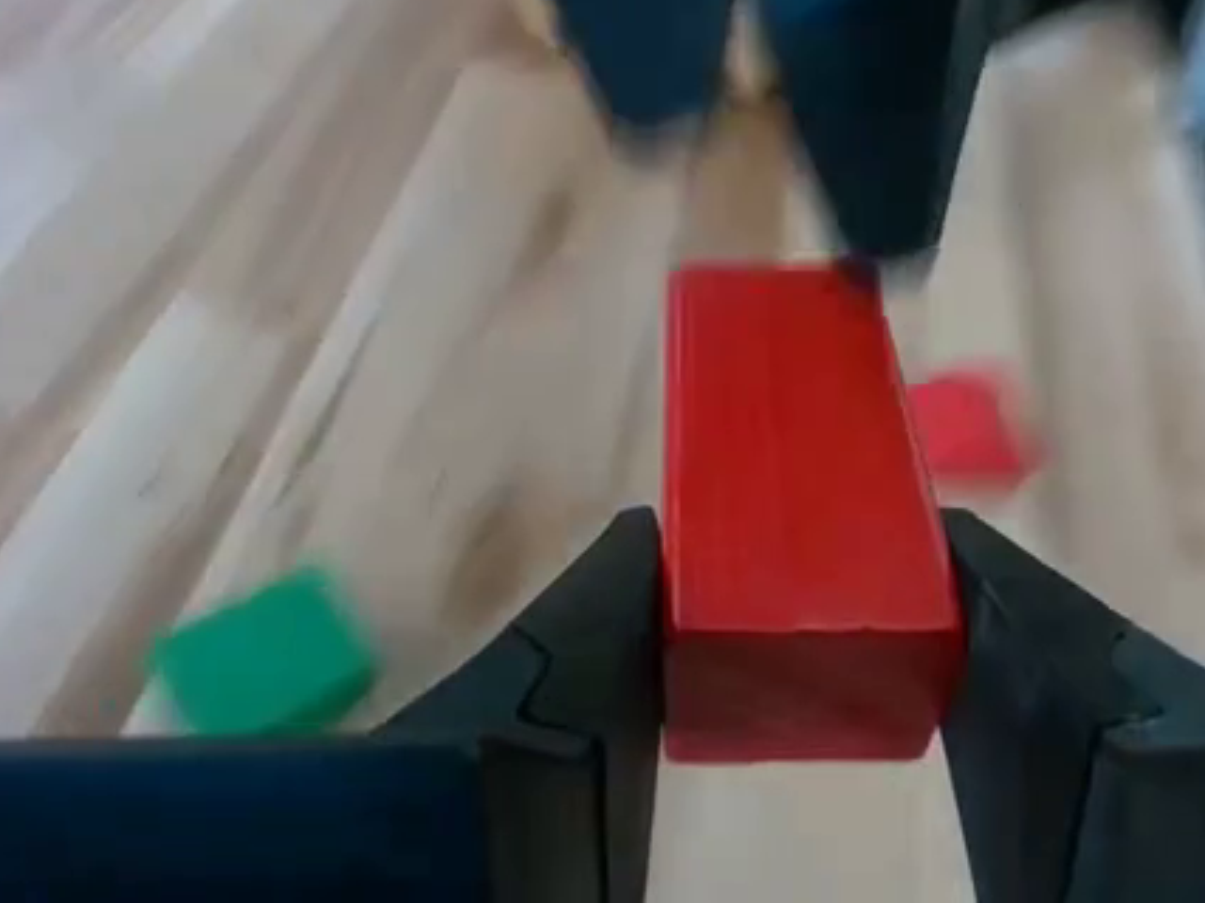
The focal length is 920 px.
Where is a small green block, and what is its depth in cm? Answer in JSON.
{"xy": [266, 664], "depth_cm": 18.9}
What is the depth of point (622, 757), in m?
0.074
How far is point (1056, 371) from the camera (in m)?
0.315
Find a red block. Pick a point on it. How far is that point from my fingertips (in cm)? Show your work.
Where the fingertips would meet: pixel (793, 563), depth ≈ 11.0 cm
Red block: pixel (811, 605), depth ≈ 8.5 cm
Forward = object depth − fingertip depth = 8.5 − 11.0 = -2.5 cm
Right of the fingertips ≈ -0.1 cm
Down from the fingertips ≈ 0.0 cm
Straight-line distance = √(forward² + right² + down²) = √((-2.5)² + (-0.1)² + 0.0²) = 2.5 cm
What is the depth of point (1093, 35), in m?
0.460
